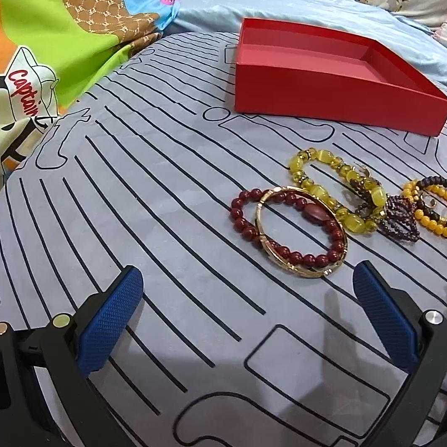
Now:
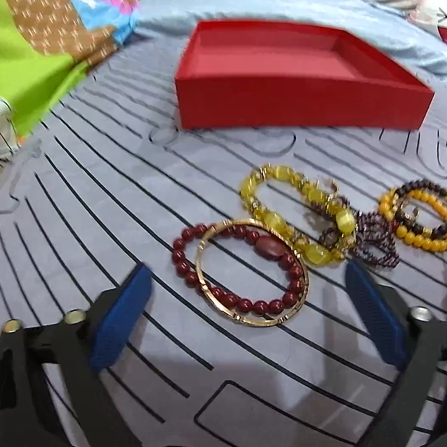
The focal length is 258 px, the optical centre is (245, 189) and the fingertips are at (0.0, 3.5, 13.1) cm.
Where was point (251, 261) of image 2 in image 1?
[299, 224]
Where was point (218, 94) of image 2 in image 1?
[272, 83]
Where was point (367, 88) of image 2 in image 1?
[396, 93]
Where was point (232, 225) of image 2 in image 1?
[284, 192]
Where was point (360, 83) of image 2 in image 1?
[391, 88]
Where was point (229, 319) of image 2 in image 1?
[282, 269]
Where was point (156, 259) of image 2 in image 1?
[214, 216]
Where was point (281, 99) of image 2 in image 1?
[324, 94]
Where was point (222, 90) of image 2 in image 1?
[276, 79]
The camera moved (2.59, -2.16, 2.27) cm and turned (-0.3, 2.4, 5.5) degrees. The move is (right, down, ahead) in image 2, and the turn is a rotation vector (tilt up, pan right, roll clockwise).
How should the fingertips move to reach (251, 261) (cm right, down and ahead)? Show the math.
In image 1: (299, 224)
Lens distortion: small
Without the rotation = (299, 224) rotated by (0.3, -2.4, -5.5) degrees = (291, 218)
Parallax in y = 218 - 261 = -43 px
Pixels from centre = 218 - 189 = 29 px
Depth = (focal length × move down - pixels from centre × move ahead) / parallax = (258 × (-2.16) - 29 × 2.27) / (-43) = (-557.28 - 65.83) / (-43) = -623.11 / (-43) = 14.5 cm
Right of the camera ≈ 0.3 cm
Down from the camera ≈ 4.2 cm
Offset = (right, down, depth) - fingertips = (0.3, 4.2, 14.5) - (0.0, 3.5, 13.1) = (0.3, 0.7, 1.4) cm
Between the fingers? maybe
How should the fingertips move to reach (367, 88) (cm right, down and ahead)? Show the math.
In image 1: (396, 93)
Lens distortion: too large to triangulate
Depth ≈ 18.7 cm
Right of the camera ≈ 10.2 cm
Down from the camera ≈ -8.4 cm
Offset = (right, down, depth) - fingertips = (10.2, -8.4, 18.7) - (0.0, 3.5, 13.1) = (10.2, -11.9, 5.6) cm
Between the fingers? no
